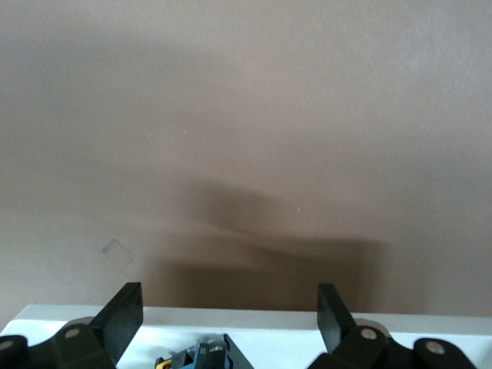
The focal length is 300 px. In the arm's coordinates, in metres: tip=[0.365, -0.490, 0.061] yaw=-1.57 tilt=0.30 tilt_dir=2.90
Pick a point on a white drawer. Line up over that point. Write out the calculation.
White drawer: at (246, 317)
Spot straight below the gripper: (241, 233)
Error right in the picture: about 0.009 m
Error up in the picture: about -0.015 m
Picture right, in the arm's axes = (cos(yaw), sin(yaw)) = (cos(-1.57), sin(-1.57)) = (0.001, -1.000)
Picture up, in the arm's axes = (-sin(yaw), cos(yaw)) = (1.000, 0.001)
Move = error right * picture right + error up * picture up = 0.009 * (0.001, -1.000) + (-0.015) * (1.000, 0.001) = (-0.015, -0.009) m
Goal = tip + move = (0.365, -0.490) + (-0.015, -0.009) = (0.350, -0.499) m
Distance to move = sqrt((-0.015)^2 + (-0.009)^2) = 0.017 m
Lined up before moving (within 0.02 m)? 0.017 < 0.02, so yes
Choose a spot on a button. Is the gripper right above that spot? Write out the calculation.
Button: at (204, 356)
Spot straight below the gripper: (241, 233)
Error right in the picture: about -0.014 m
Error up in the picture: about -0.030 m
Picture right, in the arm's axes = (cos(yaw), sin(yaw)) = (cos(-1.57), sin(-1.57)) = (0.001, -1.000)
Picture up, in the arm's axes = (-sin(yaw), cos(yaw)) = (1.000, 0.001)
Move = error right * picture right + error up * picture up = -0.014 * (0.001, -1.000) + (-0.030) * (1.000, 0.001) = (-0.030, 0.014) m
Goal = tip + move = (0.365, -0.490) + (-0.030, 0.014) = (0.335, -0.476) m
Distance to move = sqrt((-0.030)^2 + 0.014^2) = 0.033 m
Lined up (within 0.02 m)? 0.033 >= 0.02, so no
